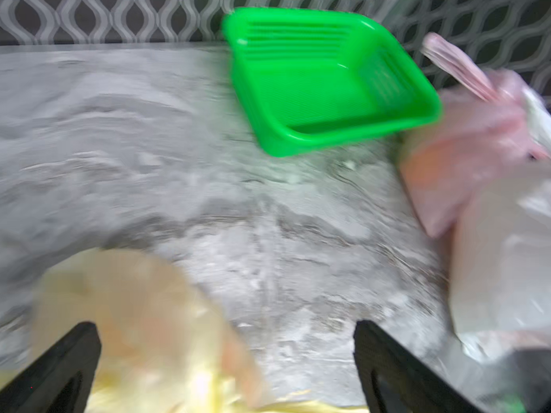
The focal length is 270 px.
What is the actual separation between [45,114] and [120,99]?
0.106 m

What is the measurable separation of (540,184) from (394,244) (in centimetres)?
18.6

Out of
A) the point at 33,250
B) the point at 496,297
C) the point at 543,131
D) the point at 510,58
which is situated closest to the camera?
the point at 33,250

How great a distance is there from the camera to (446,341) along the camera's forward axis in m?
0.450

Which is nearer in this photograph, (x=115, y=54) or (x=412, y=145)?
(x=115, y=54)

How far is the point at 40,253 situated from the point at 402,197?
1.875 feet

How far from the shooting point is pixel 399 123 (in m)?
0.463

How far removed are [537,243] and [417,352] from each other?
0.634ft

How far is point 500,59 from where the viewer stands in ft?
2.013

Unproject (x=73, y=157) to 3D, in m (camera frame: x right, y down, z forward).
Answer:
(-0.276, -0.062, 0.317)

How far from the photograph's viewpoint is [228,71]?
0.500 meters

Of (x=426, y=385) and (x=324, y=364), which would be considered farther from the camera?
(x=324, y=364)

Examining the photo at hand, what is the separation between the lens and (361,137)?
0.433m

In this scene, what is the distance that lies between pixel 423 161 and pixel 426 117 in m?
0.072

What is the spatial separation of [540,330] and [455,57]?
40.3 cm

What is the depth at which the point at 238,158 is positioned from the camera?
427 mm

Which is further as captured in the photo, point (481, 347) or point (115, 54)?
point (481, 347)

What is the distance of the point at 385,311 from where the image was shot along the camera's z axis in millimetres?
427

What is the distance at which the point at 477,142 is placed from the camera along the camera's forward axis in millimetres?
477

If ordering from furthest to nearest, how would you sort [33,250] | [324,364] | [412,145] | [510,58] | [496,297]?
[510,58], [412,145], [496,297], [324,364], [33,250]

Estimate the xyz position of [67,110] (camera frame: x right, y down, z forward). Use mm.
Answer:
(-306, -132, 336)

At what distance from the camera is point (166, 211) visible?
0.345 metres

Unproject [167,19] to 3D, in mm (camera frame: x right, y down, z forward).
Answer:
(-206, -336, 458)
